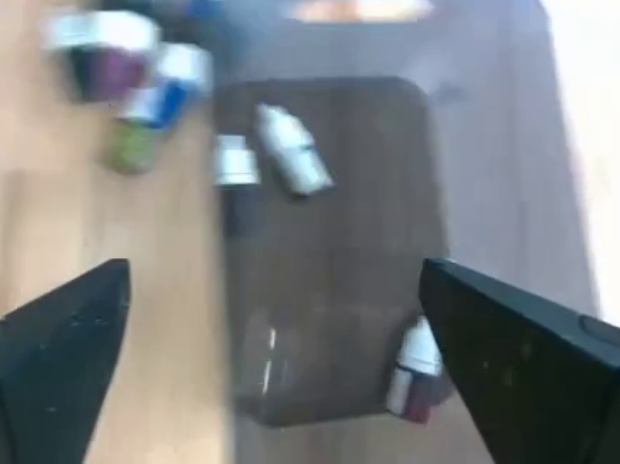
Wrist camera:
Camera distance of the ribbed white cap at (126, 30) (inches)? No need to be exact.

8

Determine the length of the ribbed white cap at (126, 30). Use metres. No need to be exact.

0.03

